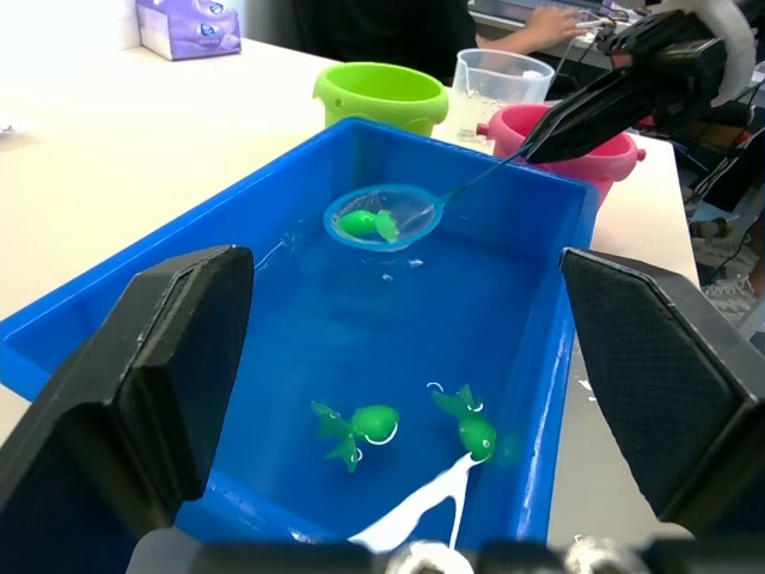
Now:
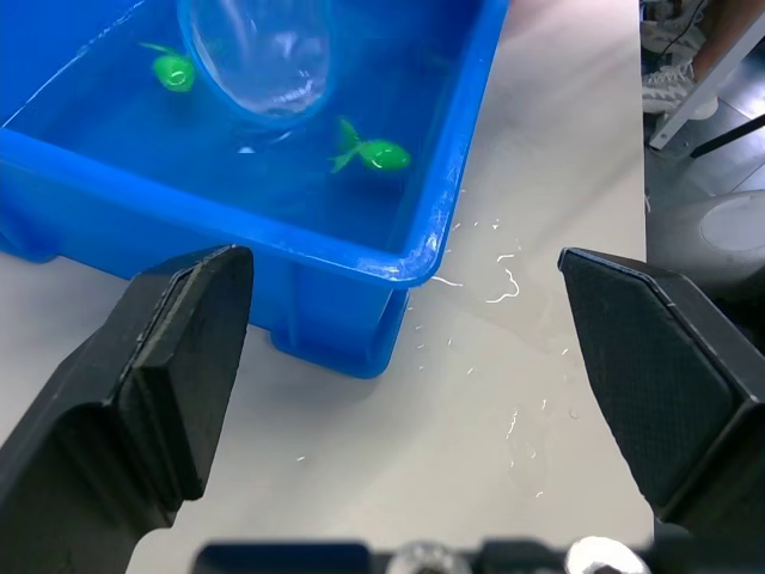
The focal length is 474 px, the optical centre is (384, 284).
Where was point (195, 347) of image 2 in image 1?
on the gripper
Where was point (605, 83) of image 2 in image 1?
hidden
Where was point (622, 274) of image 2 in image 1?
on the gripper
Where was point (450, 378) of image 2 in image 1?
out of view
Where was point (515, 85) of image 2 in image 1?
hidden
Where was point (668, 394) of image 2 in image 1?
on the gripper
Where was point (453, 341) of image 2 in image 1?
out of view
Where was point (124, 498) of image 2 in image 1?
on the gripper
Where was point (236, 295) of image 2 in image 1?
on the gripper
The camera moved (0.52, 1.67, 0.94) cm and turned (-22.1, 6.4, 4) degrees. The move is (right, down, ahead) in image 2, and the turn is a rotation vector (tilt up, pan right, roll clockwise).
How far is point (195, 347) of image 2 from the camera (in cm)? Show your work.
Same point in image 1: it moves with the camera, so can't triangulate
Depth by eye ≈ 6.5 cm
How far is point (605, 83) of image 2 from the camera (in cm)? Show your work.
Same point in image 1: hidden, so can't triangulate
Depth by eye ≈ 34.0 cm
